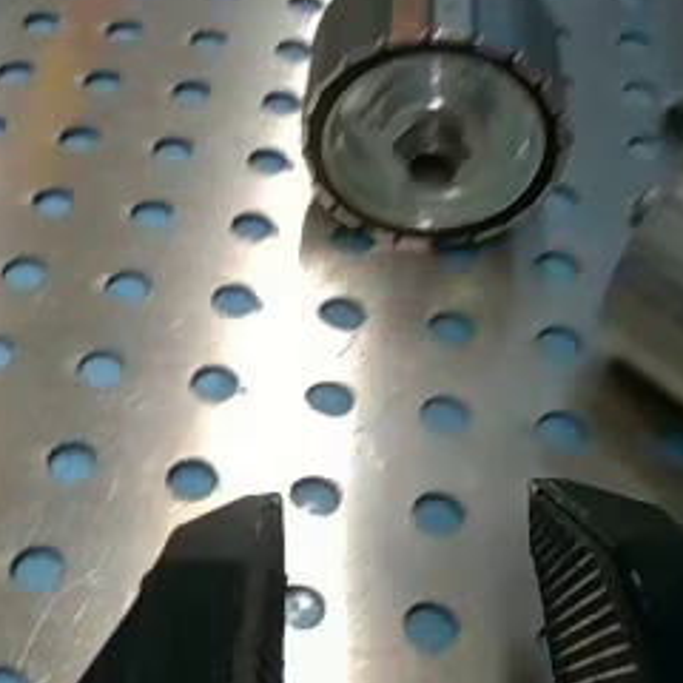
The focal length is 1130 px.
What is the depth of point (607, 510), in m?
0.09
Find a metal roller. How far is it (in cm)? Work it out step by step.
Location: (436, 135)
Endpoints: (308, 96), (562, 96)
Size in the image = 562 - 308 = 254 px
Actual size ~ 3.6 cm
Distance from the camera = focal length * actual size / size in the image = 1130 * 3.6 / 254 = 16.0 cm
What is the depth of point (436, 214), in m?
0.17
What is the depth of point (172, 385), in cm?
15.6
